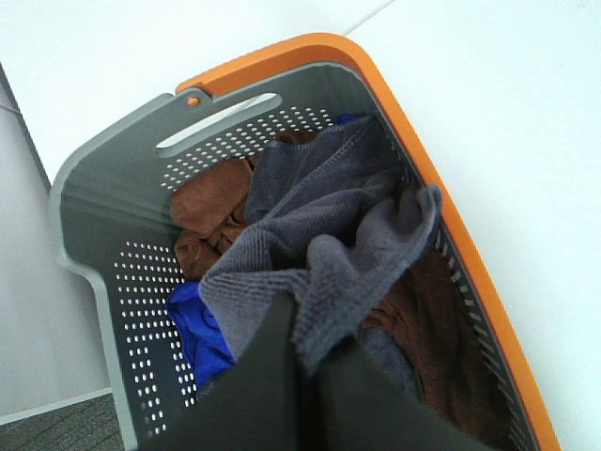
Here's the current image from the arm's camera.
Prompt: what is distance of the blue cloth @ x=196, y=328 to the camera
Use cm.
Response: 42.6cm

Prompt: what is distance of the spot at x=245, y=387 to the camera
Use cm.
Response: 7.5cm

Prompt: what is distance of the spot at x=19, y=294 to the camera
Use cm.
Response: 46.6cm

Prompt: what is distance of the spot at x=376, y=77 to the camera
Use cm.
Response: 29.2cm

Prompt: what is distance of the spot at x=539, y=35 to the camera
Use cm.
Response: 46.0cm

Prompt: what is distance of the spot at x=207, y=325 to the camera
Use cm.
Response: 42.8cm

